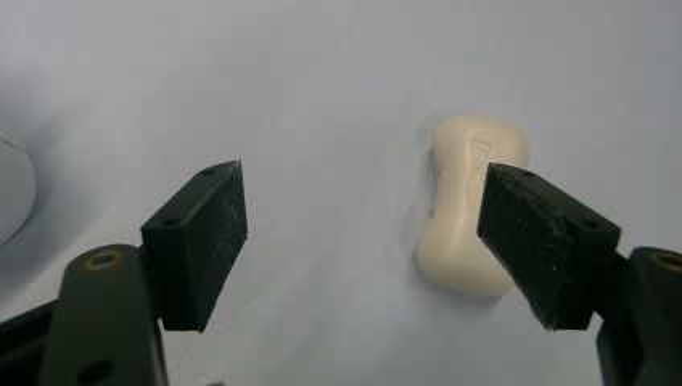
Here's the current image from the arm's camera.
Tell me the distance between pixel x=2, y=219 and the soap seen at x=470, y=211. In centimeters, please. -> 22
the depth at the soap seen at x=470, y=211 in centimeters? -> 17
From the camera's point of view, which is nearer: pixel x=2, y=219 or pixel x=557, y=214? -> pixel x=557, y=214
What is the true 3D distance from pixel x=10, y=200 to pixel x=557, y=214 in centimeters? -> 22
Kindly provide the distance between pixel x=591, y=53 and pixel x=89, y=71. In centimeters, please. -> 32
